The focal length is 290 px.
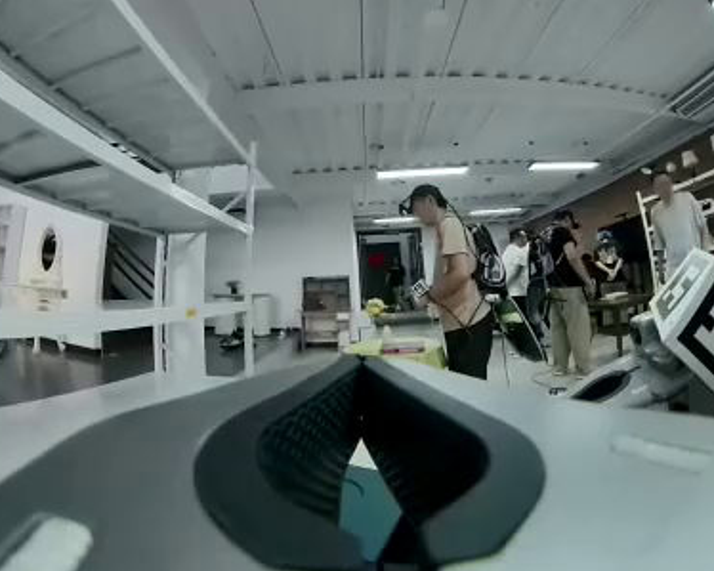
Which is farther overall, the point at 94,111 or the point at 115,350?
the point at 115,350

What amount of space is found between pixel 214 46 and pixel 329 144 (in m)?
1.842

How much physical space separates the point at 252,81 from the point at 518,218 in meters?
5.118

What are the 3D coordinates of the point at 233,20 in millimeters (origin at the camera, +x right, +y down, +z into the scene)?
(-853, -1743, 1326)

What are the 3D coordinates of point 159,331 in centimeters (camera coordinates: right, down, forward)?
(-118.5, 32.2, 157.8)

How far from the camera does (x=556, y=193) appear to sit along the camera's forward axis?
466.6cm

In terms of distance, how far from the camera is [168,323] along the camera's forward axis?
1.597 meters

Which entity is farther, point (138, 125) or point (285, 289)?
point (285, 289)

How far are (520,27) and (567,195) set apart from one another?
397.8 cm

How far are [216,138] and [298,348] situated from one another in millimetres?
4120

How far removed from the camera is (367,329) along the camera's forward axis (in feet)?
17.802

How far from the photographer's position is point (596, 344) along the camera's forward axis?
10.031 feet

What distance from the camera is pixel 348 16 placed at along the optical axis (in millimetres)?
1410

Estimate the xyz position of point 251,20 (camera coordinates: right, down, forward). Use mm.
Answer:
(-736, -1754, 1353)

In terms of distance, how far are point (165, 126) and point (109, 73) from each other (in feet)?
1.332

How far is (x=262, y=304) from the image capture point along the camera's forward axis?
16.059 feet

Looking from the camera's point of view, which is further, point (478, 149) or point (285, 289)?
point (285, 289)

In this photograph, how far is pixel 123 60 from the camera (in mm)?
610

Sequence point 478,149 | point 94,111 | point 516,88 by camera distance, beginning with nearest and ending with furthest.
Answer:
point 94,111 → point 516,88 → point 478,149

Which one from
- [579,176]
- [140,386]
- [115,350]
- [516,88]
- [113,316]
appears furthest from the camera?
[579,176]

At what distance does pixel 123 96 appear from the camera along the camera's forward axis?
31.33 inches

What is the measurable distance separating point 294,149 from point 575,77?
10.873ft

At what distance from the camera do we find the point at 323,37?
159.1cm
